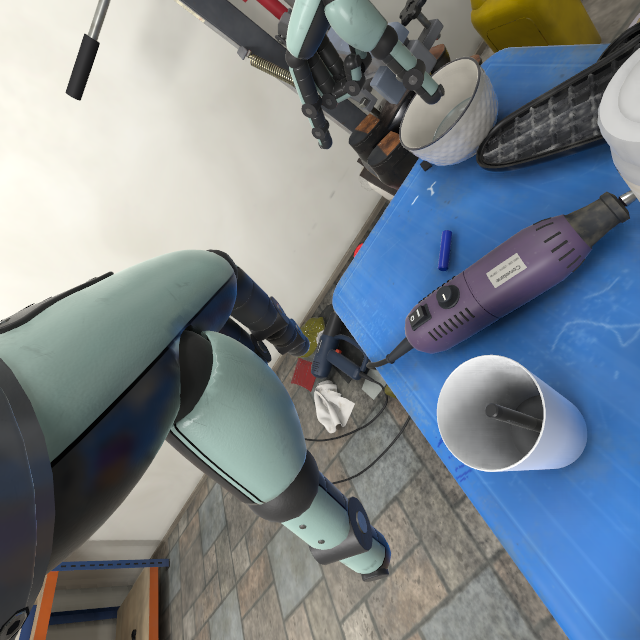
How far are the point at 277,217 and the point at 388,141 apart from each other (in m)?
0.64

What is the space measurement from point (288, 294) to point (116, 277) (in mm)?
1410

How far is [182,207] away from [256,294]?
1169 millimetres

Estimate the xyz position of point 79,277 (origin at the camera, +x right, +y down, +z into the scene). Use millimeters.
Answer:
(-754, -133, 1206)

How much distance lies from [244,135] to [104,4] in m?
0.49

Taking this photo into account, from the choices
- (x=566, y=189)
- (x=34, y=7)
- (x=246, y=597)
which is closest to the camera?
(x=566, y=189)

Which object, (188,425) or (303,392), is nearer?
(188,425)

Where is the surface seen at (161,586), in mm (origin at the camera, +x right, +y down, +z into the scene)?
(-794, 1334, 1924)

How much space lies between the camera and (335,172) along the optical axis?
130.2 centimetres

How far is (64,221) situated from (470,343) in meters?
1.19

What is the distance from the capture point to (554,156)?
0.34 meters

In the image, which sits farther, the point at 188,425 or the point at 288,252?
the point at 288,252

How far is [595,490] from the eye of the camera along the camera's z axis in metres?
0.26

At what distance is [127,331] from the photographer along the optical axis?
7.3cm

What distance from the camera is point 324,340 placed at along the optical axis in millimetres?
1327

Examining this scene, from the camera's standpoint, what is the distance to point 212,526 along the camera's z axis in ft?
5.57

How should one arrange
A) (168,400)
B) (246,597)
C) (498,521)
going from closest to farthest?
1. (168,400)
2. (498,521)
3. (246,597)

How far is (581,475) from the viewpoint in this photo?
26.8 cm

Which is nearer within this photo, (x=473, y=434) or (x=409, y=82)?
(x=473, y=434)

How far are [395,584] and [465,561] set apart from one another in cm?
20.7

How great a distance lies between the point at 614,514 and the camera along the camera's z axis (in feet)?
0.81

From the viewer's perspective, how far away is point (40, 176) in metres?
1.03

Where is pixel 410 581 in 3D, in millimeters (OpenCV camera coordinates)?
(207, 599, 881)
